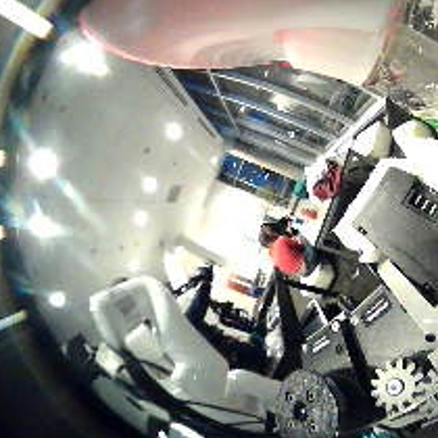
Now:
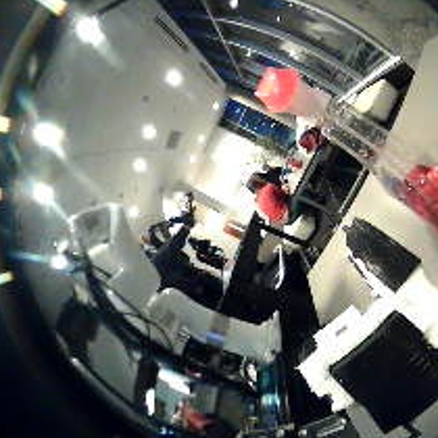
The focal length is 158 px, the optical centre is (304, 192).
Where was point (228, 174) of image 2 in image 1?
[228, 227]
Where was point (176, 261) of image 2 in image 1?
[203, 330]
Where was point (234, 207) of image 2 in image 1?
[236, 261]
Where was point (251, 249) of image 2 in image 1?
[288, 309]
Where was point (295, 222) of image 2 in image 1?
[313, 272]
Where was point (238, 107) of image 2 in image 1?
[236, 161]
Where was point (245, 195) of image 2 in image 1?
[246, 248]
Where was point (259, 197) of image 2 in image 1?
[272, 250]
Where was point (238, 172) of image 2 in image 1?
[239, 225]
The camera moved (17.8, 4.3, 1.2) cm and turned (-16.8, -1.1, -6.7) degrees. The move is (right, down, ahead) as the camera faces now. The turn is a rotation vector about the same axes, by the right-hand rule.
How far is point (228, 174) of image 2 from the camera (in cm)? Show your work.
Match in image 1: (228, 227)
Lens distortion: too large to triangulate
Depth ~ 596.8 cm
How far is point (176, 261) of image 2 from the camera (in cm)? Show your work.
Match in image 1: (203, 330)
Lens distortion: too large to triangulate
Depth ~ 74.0 cm
